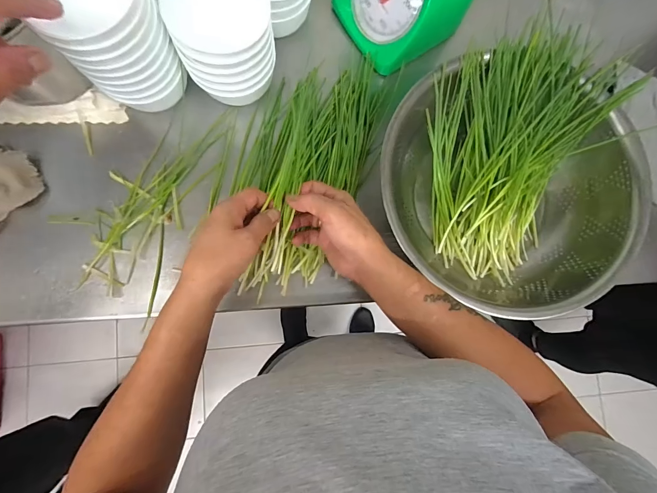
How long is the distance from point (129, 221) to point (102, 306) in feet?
0.365

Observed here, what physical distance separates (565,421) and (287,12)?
0.518 metres

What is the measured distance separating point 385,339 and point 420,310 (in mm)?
58

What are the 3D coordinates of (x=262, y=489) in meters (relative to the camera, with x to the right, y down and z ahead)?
(-0.036, 0.132, 0.181)

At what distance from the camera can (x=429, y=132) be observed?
416 mm

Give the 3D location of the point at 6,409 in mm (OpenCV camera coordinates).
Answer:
(-1156, 584, 1207)

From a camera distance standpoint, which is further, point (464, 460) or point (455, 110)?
point (455, 110)

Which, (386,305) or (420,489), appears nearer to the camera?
(420,489)

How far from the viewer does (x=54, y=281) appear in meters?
0.416

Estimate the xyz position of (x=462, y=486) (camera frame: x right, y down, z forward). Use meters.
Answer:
(0.071, 0.126, 0.174)

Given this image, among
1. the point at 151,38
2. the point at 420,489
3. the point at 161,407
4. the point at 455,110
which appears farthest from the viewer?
the point at 455,110

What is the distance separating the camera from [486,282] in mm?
425

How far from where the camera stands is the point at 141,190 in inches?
16.87

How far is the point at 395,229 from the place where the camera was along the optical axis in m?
0.355

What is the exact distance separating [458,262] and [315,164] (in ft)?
0.736

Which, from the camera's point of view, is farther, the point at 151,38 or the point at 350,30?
the point at 350,30

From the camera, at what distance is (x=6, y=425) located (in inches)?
47.19

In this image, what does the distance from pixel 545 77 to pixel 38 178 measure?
24.67 inches

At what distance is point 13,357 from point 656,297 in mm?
1864

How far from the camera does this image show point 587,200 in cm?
42.2

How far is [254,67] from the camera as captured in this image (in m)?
0.374

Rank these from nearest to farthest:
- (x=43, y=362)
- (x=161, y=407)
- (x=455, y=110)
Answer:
(x=161, y=407) < (x=455, y=110) < (x=43, y=362)

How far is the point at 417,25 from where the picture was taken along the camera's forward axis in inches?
16.22
